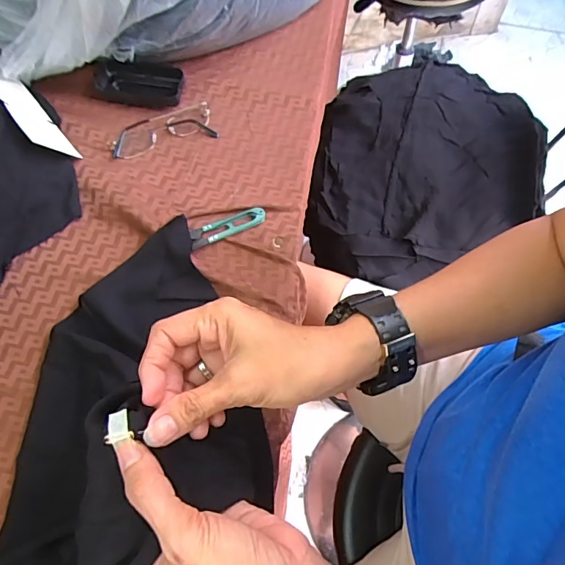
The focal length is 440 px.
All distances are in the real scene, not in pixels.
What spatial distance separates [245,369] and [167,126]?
387 mm

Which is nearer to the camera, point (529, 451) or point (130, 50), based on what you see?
point (529, 451)

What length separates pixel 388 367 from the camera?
11.06 inches

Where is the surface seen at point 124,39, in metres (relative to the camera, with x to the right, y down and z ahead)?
(-0.179, -0.274, 0.493)

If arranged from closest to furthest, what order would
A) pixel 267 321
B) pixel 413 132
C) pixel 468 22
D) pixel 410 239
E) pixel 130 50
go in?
pixel 267 321
pixel 130 50
pixel 410 239
pixel 413 132
pixel 468 22

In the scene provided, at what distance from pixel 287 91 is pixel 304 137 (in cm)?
7.6

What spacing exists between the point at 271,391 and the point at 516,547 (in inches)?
7.76

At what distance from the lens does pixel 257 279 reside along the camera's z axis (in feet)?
1.48

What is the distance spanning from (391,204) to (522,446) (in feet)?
1.35

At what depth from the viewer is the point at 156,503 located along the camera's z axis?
223mm

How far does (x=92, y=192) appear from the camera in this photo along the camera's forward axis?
0.49 metres

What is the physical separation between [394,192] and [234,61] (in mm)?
284

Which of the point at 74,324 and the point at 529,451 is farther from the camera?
the point at 74,324

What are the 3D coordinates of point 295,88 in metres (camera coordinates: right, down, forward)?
(0.016, -0.248, 0.558)

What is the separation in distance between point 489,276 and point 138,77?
488 mm

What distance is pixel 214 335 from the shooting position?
0.889ft

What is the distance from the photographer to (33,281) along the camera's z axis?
1.515 feet

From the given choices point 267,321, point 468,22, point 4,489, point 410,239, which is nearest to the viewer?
point 267,321

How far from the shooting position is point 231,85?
0.56 meters

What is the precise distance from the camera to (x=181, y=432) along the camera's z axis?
251 mm

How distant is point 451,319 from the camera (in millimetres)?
298

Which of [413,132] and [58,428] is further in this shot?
[413,132]

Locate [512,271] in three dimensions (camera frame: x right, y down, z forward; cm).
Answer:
(16.5, -0.8, 31.2)
